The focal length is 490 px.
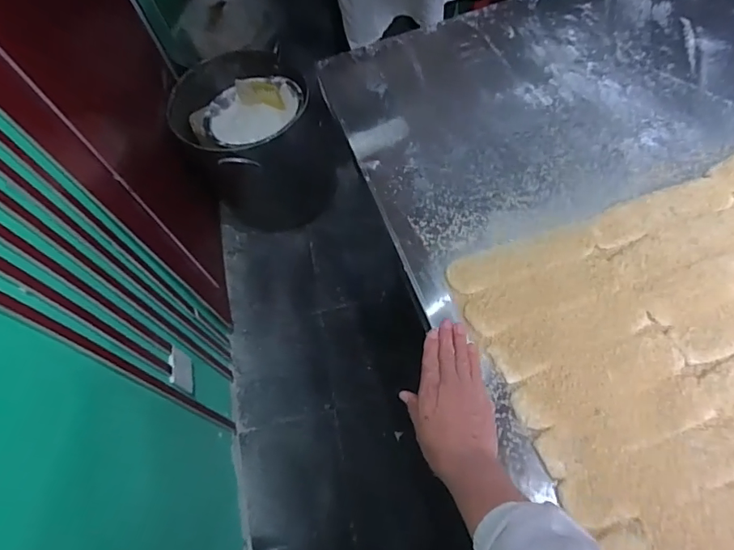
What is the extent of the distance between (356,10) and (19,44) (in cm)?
73.9

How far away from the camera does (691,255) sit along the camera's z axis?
586 mm

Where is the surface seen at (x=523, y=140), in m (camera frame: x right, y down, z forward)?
(0.239, -0.204, 0.718)

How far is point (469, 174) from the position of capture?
0.705 metres

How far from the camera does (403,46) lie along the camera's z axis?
0.857 metres

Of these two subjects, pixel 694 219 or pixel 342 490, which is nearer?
pixel 694 219

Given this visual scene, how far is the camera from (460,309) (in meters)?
0.600

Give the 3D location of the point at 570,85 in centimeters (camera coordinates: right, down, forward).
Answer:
(32.9, -30.5, 75.8)

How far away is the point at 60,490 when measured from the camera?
2.216 ft

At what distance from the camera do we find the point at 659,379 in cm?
52.2

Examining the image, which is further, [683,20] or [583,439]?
[683,20]

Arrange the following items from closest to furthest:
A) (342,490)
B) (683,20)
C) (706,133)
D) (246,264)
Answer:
(706,133) → (683,20) → (342,490) → (246,264)

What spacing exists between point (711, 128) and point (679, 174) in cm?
10.5

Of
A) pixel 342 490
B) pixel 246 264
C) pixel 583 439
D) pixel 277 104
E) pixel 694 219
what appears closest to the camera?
pixel 583 439

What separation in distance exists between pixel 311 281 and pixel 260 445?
51.7 centimetres

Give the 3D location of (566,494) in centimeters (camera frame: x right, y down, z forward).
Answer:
(20.8, 22.8, 48.3)

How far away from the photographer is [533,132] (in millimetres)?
723

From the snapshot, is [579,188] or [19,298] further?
[19,298]

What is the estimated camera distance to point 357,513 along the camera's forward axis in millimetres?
1251

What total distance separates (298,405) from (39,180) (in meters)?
0.857

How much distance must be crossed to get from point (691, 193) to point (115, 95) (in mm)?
1391

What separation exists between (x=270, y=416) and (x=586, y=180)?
43.34 inches

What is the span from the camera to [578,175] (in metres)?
0.671
